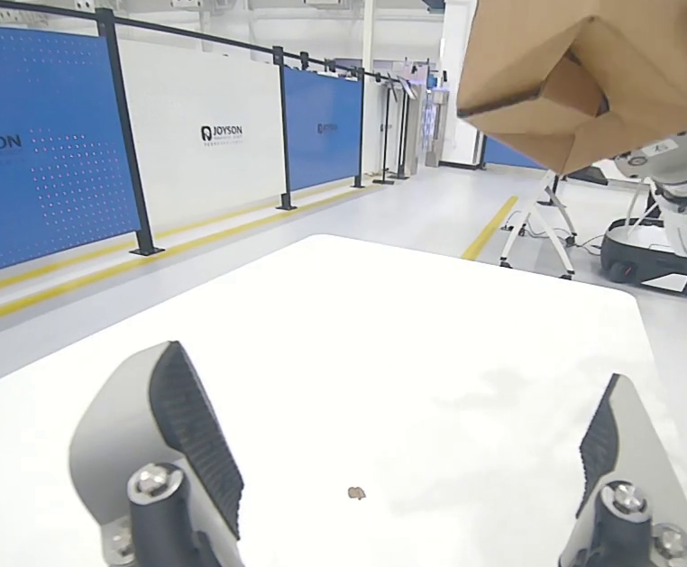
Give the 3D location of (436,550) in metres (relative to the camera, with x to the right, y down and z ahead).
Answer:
(0.057, 0.165, 0.241)

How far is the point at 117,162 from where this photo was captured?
2454 millimetres

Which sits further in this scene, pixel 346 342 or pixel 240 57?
pixel 240 57

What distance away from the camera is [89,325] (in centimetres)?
190.2

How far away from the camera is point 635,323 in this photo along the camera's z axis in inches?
22.09

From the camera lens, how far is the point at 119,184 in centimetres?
247.7

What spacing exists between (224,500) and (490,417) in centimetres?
32.3

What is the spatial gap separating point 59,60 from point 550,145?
251.5cm

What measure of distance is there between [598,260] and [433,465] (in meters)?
3.20

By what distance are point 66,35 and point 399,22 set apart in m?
4.63

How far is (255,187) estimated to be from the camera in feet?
11.46

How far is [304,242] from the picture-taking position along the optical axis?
2.779 ft

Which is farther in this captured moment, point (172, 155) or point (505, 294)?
point (172, 155)

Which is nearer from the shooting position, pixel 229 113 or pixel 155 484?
pixel 155 484

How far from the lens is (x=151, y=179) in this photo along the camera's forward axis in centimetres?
268.7

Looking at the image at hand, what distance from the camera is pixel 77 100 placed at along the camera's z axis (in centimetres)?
222.7

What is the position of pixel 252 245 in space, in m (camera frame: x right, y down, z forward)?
(-0.590, -0.244, 3.000)

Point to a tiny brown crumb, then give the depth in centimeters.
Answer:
(355, 493), 28.5 centimeters
